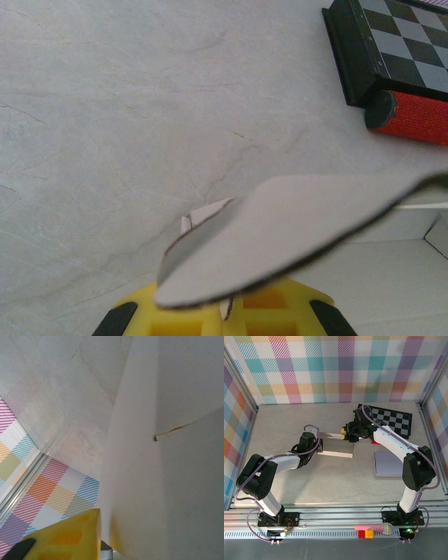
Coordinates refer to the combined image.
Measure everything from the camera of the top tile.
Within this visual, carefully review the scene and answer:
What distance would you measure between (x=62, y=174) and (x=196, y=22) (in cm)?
21.5

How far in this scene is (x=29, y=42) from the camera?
229 millimetres

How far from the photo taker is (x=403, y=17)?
12.93 inches

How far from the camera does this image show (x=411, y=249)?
22.3 cm

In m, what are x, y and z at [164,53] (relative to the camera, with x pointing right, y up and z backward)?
(-0.052, 0.110, -0.260)

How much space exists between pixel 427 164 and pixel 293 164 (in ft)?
0.49

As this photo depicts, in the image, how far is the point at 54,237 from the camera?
0.528 feet

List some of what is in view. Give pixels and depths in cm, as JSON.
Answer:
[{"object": "red roller", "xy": [413, 119], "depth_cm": 24.9}]

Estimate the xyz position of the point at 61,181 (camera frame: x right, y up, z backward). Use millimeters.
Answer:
(-104, -8, -178)

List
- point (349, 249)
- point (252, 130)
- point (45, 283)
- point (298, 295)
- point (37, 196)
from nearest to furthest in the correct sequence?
point (298, 295) < point (45, 283) < point (37, 196) < point (349, 249) < point (252, 130)

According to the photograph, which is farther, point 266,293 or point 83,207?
point 83,207

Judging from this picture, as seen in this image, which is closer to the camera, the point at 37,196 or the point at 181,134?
the point at 37,196

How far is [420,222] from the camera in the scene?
0.22m

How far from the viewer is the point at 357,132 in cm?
26.8

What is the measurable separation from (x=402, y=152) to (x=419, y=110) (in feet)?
0.14

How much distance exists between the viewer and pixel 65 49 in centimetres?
23.5

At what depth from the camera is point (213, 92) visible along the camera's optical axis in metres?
0.25

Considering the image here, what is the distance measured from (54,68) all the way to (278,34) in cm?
24.0
